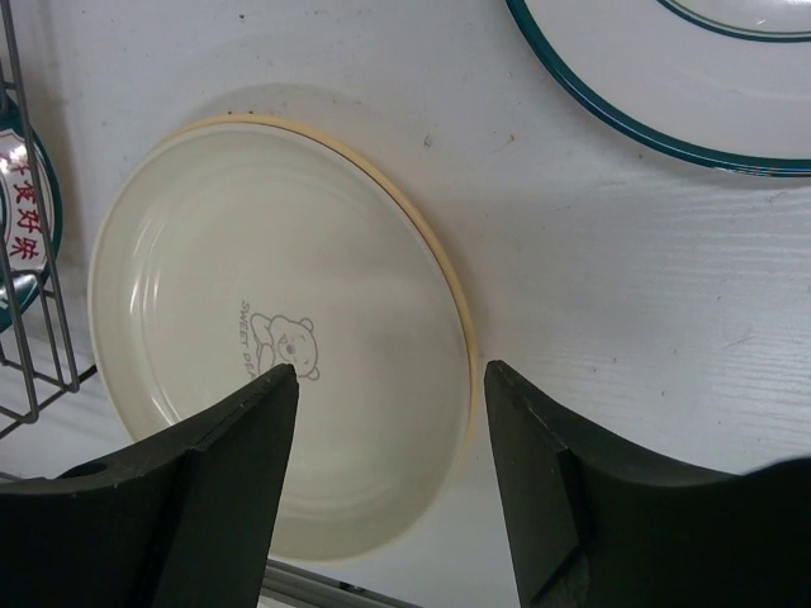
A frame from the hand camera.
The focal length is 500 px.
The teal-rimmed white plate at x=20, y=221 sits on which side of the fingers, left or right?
Left.
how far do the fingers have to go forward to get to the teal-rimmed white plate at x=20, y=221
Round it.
13 centimeters.
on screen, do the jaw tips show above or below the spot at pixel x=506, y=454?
Above.
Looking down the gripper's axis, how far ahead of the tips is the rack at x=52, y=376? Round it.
11 centimeters.
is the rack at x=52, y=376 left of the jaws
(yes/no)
Yes.
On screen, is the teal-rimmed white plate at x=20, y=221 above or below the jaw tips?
Above.
